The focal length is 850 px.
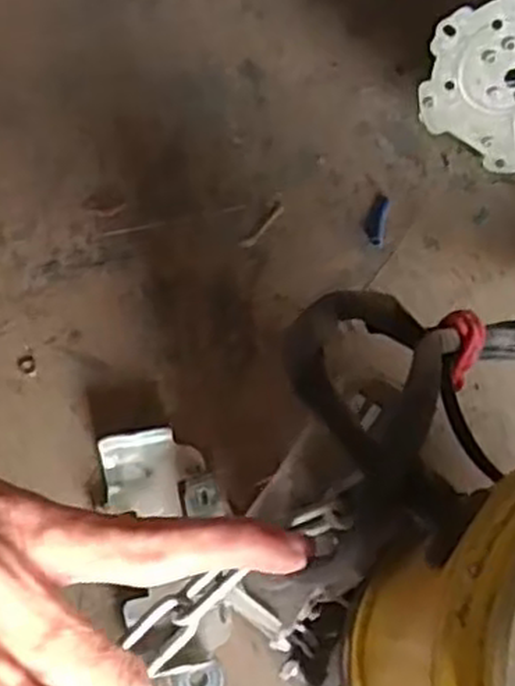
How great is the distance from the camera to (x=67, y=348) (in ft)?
1.41

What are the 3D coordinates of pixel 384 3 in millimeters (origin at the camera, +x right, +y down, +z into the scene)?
(73, -194, 495)

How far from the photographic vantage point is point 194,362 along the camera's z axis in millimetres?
427

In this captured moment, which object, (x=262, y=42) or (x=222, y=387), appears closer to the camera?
(x=222, y=387)

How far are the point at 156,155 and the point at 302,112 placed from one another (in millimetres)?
85

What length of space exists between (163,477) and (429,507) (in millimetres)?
230

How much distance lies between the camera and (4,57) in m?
0.49

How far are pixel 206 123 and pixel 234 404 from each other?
0.16m

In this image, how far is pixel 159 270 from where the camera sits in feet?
1.45

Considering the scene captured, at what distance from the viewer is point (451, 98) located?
42.5cm

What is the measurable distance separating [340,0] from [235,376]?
0.23 metres

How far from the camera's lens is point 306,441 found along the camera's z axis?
0.25m

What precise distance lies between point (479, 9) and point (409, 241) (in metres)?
0.12

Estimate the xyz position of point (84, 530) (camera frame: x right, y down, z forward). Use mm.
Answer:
(-40, 43, 195)

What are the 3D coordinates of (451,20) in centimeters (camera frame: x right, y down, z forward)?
(9.0, -14.9, 39.9)

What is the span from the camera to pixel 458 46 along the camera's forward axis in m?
0.41

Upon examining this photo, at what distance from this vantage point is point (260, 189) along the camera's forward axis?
1.500 ft

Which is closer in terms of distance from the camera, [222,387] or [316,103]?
[222,387]

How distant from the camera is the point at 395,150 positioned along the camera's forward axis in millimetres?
468

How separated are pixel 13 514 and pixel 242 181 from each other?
0.979 feet

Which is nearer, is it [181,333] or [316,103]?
[181,333]
